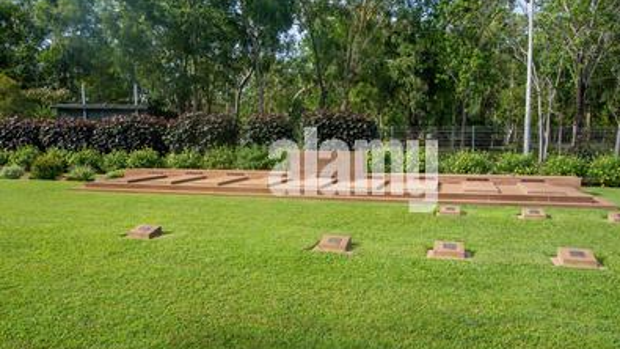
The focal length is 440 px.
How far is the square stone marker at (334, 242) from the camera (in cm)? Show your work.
Edge pixels: (317, 242), (350, 244)
Actual size across the view ≈ 37.6 cm
Size in pixels = √((350 - 317)² + (244 - 242)²) = 33 px
Distance = focal length · actual size / size in pixels = 440 · 37.6 / 33 = 501.3 cm
